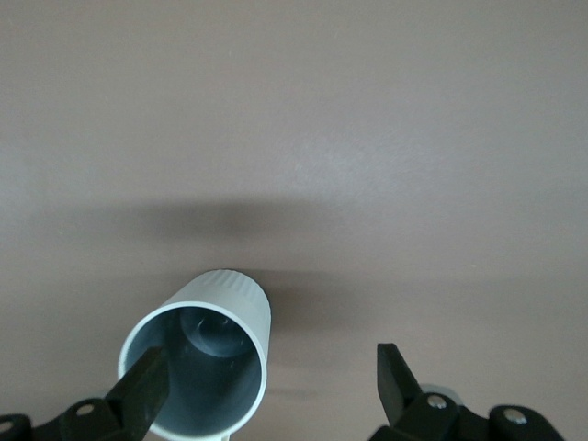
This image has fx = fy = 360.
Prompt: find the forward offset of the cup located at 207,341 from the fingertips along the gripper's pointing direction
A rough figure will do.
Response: About 11 cm

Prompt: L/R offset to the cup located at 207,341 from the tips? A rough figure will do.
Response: Left: 6 cm

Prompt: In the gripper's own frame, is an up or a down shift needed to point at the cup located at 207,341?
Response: Down

